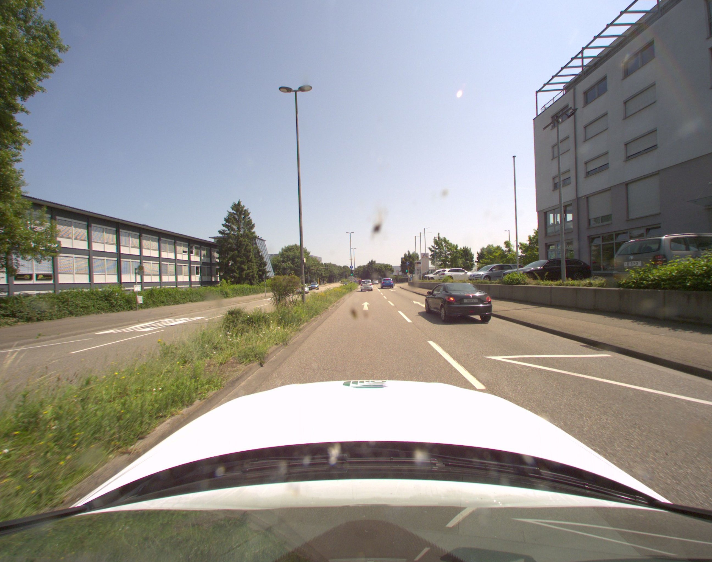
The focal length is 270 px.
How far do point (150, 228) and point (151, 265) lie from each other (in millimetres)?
5086

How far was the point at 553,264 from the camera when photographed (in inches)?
622

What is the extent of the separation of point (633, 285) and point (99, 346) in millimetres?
15784

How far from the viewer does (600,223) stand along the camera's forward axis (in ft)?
69.9

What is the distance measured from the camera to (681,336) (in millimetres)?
5766

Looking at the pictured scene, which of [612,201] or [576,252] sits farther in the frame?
[576,252]

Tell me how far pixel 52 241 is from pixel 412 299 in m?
20.5

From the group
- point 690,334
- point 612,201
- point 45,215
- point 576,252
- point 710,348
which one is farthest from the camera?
point 576,252

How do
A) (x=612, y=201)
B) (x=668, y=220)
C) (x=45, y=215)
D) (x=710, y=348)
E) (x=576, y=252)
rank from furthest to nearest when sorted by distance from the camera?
(x=576, y=252) → (x=612, y=201) → (x=668, y=220) → (x=45, y=215) → (x=710, y=348)

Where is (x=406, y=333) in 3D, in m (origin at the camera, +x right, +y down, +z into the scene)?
(1.29, 1.50, 7.53)

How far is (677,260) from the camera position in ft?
23.9

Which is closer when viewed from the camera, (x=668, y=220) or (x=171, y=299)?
(x=668, y=220)

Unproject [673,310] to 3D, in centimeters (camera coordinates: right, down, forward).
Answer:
(824, 81, 701)

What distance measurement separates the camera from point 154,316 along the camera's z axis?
14.8 metres

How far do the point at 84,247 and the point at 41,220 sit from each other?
65.1ft

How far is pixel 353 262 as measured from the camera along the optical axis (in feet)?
161

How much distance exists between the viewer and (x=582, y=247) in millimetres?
22736

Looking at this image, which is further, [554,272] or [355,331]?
[554,272]

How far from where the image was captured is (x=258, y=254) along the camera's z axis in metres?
57.1

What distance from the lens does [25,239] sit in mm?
12316

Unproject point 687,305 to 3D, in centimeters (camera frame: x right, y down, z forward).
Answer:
(824, 64, 672)

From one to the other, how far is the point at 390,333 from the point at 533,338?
3.59m

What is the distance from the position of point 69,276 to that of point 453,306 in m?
36.9
